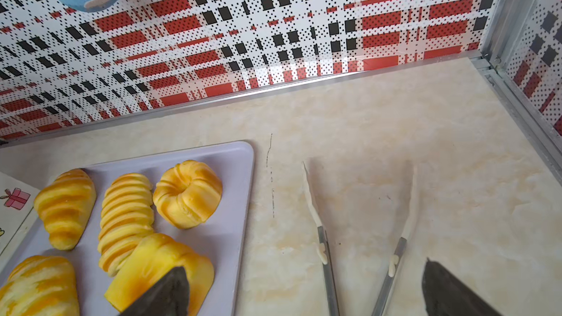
### L/R offset to the croissant at pixel (33, 309) from the tips? Give it in centimeters.
left 32.4 centimetres

### Give me the range from the camera to the croissant at pixel (33, 309). Give it in centimeters.
approximately 28.9 centimetres

